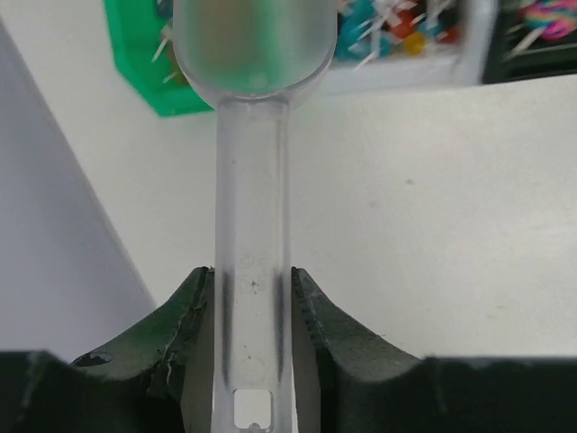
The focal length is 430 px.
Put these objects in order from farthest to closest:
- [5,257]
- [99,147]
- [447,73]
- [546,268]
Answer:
[99,147], [5,257], [546,268], [447,73]

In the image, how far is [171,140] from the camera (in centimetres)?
40.5

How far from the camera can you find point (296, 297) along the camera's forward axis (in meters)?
0.114

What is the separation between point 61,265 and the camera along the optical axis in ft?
1.431

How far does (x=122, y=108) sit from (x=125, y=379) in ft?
1.347

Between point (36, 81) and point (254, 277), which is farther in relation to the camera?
point (36, 81)

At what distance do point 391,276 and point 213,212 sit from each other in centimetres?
17.6

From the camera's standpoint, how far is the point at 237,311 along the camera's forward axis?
12.9 cm

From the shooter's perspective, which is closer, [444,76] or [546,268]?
[444,76]

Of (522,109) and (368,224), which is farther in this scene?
(368,224)

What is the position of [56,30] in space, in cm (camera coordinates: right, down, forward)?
(-22.7, -18.3, 40.6)

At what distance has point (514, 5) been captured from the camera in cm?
23.7

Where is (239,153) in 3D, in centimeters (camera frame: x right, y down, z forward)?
(-1.6, -2.0, 13.9)

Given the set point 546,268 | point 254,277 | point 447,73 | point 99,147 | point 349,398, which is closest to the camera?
point 349,398

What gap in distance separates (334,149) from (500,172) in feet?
0.419

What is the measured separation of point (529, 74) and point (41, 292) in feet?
1.465

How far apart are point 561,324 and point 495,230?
0.096 meters

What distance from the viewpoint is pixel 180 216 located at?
428mm

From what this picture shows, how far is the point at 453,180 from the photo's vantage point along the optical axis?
0.346 meters

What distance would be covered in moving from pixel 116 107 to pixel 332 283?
270 mm

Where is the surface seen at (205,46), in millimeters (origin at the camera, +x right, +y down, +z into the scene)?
(-28, -56, 140)

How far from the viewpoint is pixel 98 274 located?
473mm

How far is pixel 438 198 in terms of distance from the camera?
1.159 ft
